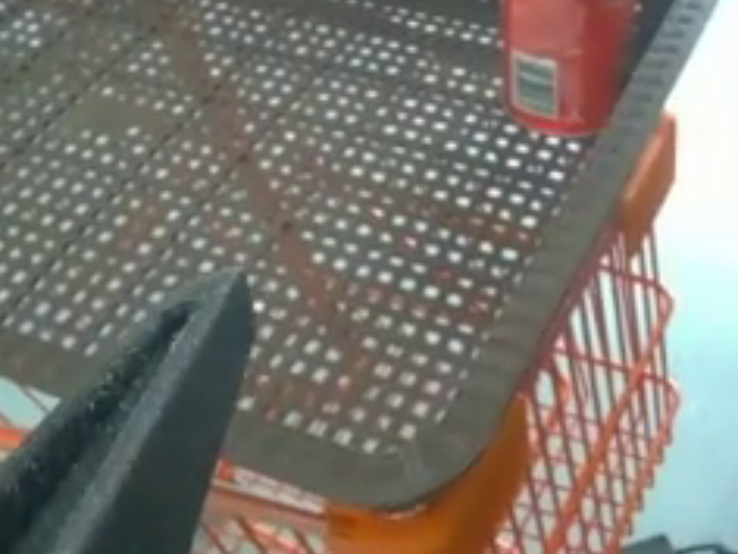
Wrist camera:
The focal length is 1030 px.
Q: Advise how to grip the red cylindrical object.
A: Gently around its sides, without squeezing hard
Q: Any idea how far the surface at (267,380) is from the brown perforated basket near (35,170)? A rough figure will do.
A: about 183 mm
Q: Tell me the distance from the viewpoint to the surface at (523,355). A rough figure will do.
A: about 313 mm
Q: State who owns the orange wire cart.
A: Can't tell from the photo
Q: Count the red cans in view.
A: One
